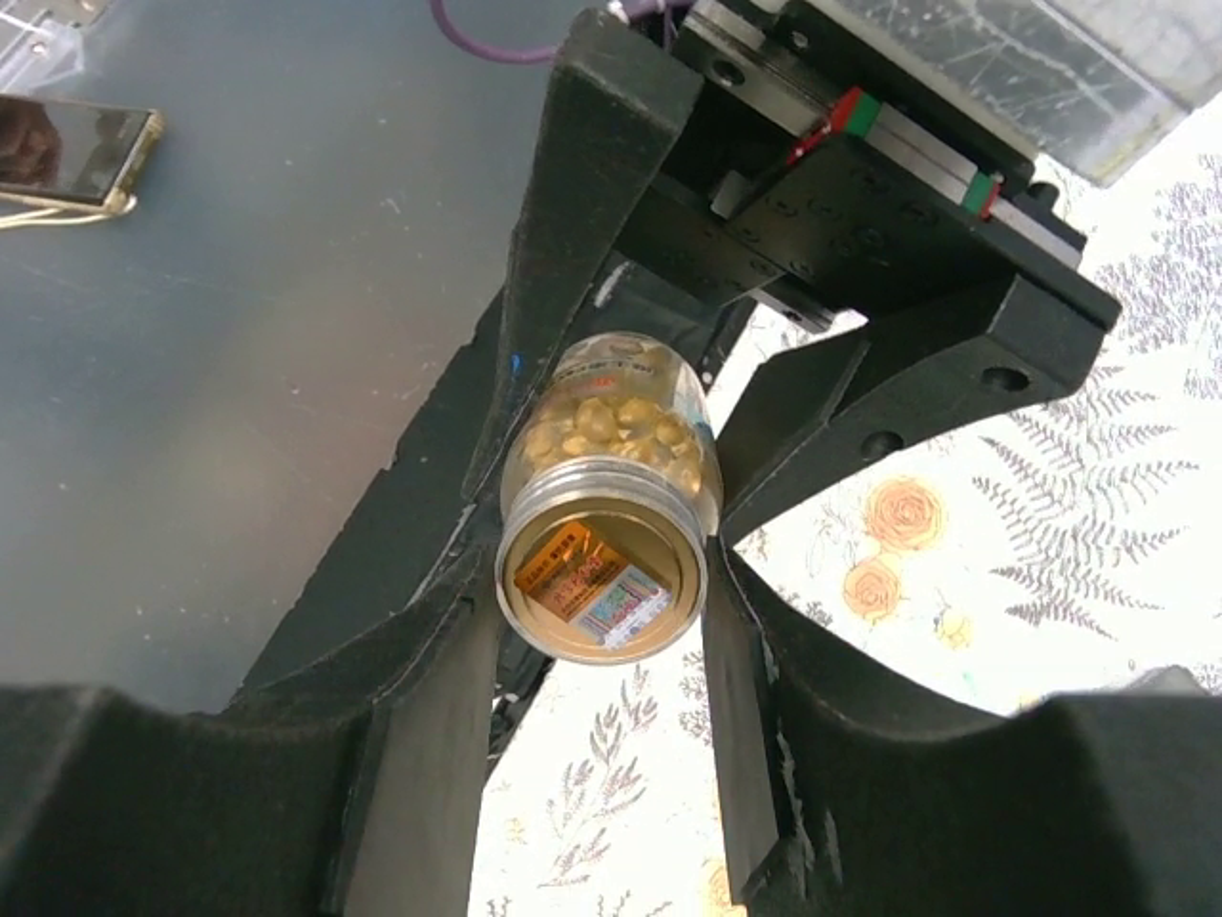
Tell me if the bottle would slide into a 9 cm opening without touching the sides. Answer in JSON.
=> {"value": true}
